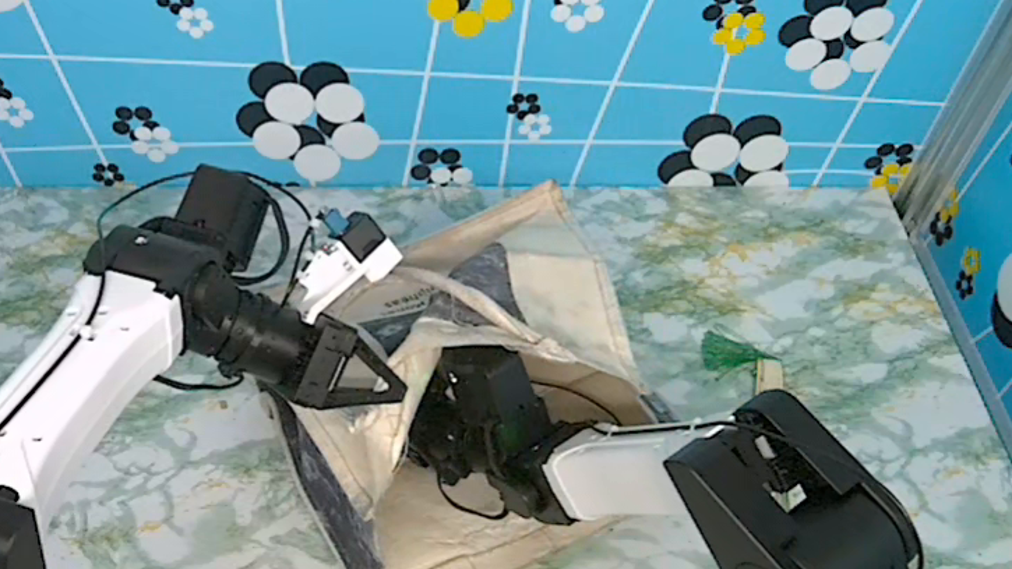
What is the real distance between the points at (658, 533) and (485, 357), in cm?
27.3
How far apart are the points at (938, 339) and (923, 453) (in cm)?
16.1
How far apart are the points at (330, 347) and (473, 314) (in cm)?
16.3
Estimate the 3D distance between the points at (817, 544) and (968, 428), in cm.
57.9
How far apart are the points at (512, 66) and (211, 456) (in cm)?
53.3
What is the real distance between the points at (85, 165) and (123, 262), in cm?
63.7
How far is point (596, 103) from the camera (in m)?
1.164
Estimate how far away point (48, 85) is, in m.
1.136
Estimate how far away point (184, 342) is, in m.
0.650
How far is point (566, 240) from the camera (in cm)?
98.6
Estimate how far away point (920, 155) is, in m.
1.202
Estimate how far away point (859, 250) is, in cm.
118.5
